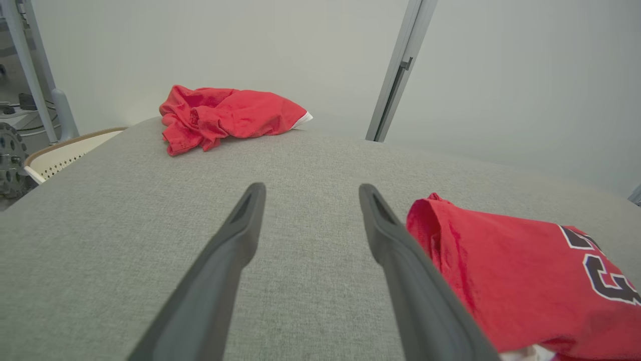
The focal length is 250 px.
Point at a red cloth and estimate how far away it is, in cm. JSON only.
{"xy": [208, 114], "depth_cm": 33.8}
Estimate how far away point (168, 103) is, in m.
0.414
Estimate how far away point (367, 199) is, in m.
0.096
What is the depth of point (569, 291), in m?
0.190
